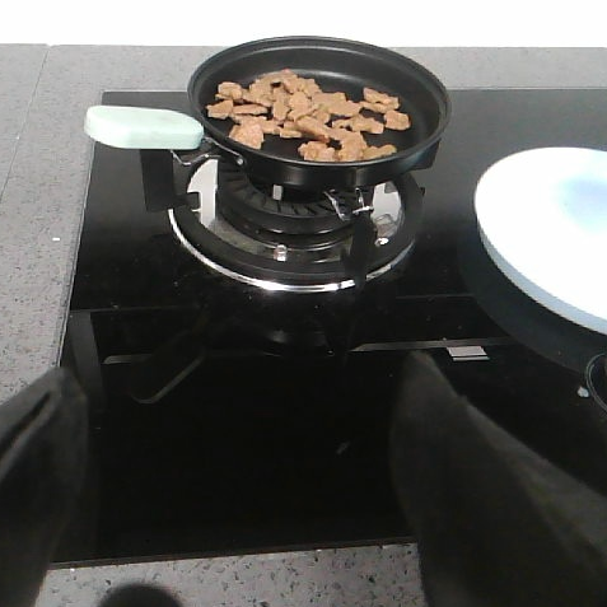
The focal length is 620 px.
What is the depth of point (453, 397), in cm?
9.7
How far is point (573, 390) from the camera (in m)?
0.346
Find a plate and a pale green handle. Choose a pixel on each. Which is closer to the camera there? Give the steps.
Plate: at (568, 216), depth ≈ 45.3 cm
Pale green handle: at (116, 126), depth ≈ 29.9 cm
Depths: 29.9 < 45.3
Closer to the camera: pale green handle
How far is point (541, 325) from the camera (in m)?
0.380
